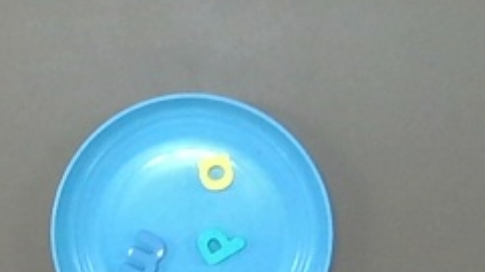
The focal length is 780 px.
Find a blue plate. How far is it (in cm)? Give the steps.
Location: (194, 232)
Endpoints: (51, 234), (331, 234)
Size in the image = 331 - 51 = 280 px
Physical size: about 19.5 cm
Distance from the camera = focal length * physical size / size in the image = 780 * 19.5 / 280 = 54.3 cm
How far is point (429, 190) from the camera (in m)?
0.553
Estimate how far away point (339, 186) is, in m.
0.559
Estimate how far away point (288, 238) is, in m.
0.553
